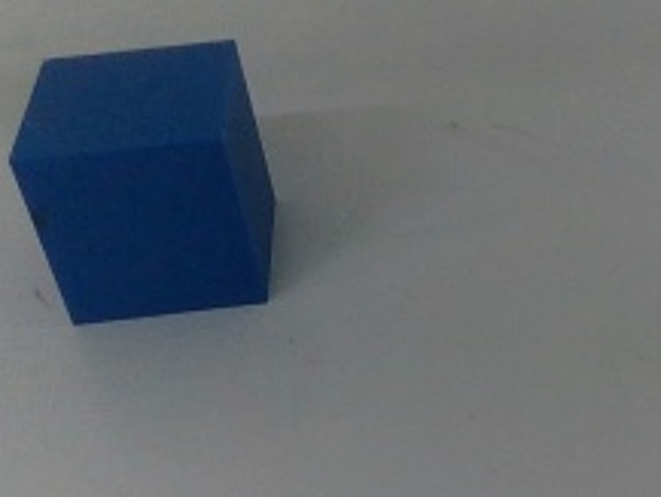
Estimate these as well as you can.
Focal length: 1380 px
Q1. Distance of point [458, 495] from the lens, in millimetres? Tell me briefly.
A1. Roughly 308 millimeters.

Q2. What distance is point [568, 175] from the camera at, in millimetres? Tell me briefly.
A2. Estimated at 403 millimeters.

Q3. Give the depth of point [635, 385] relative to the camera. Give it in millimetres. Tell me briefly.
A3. 327 millimeters or so.

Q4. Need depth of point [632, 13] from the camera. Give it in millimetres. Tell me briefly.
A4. About 478 millimeters from the camera.

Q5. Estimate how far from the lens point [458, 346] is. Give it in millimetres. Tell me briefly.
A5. Somewhere near 350 millimeters.

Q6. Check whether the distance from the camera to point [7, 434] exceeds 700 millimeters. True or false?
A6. False.

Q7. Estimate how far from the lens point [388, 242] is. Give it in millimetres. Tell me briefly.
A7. Somewhere near 391 millimeters.

